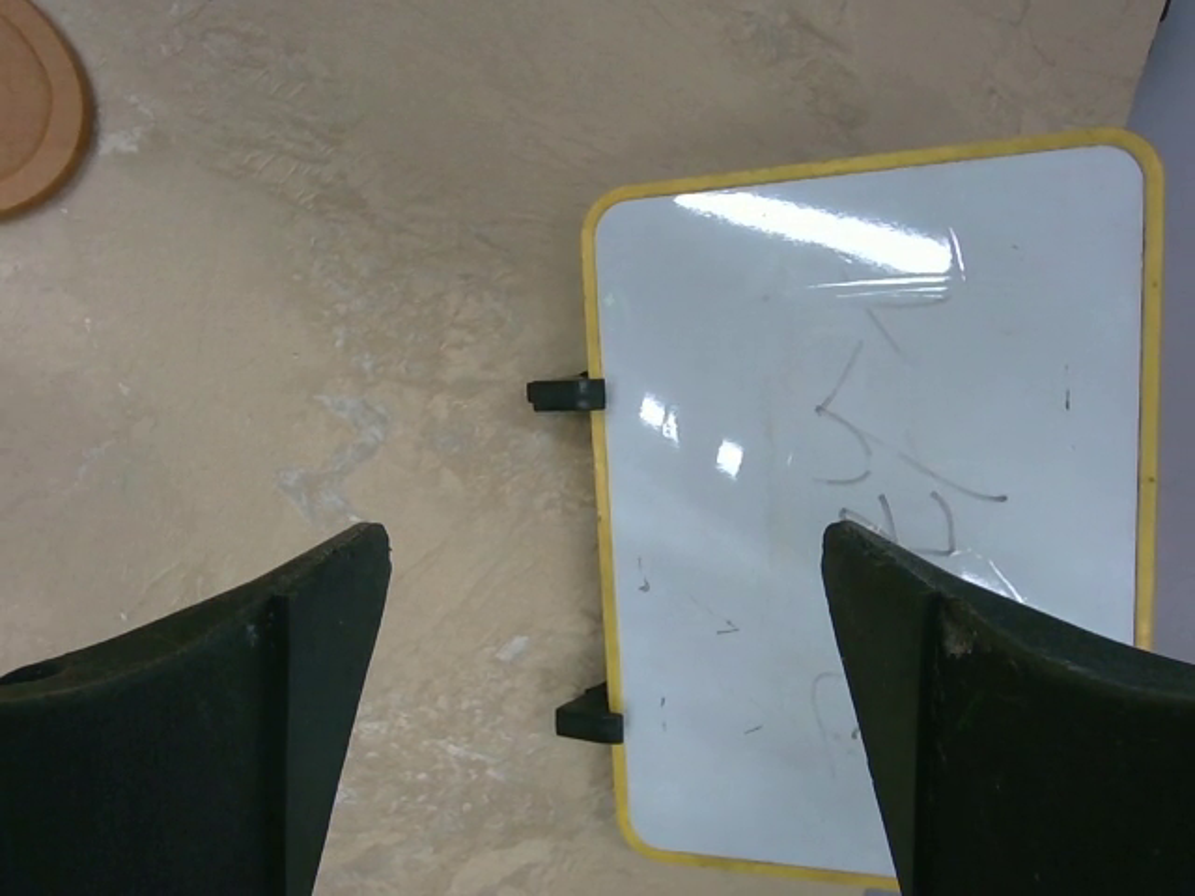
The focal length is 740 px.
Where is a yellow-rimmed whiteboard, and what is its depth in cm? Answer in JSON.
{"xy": [878, 467], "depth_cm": 28.8}
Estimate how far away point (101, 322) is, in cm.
27.9
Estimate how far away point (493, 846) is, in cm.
34.6
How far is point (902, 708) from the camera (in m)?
0.110
